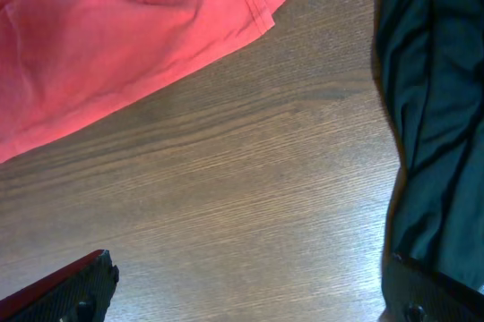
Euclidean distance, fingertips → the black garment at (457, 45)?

Around 25.8 centimeters.

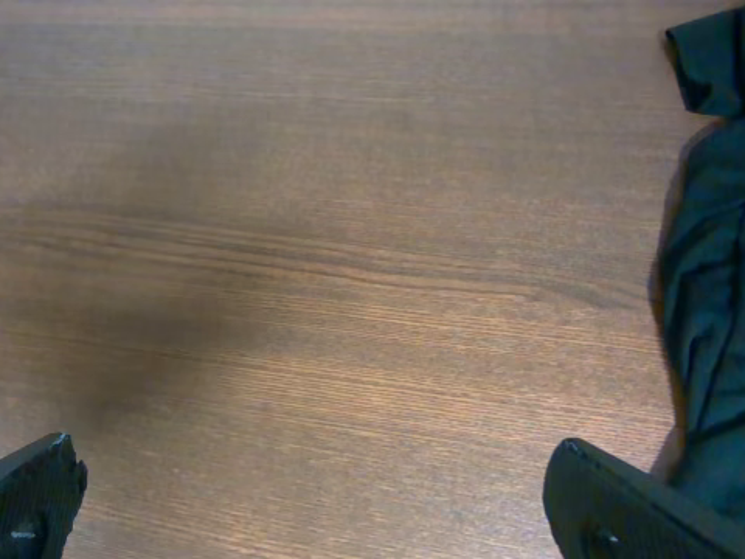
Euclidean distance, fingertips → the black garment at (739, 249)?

Around 37.3 centimeters.

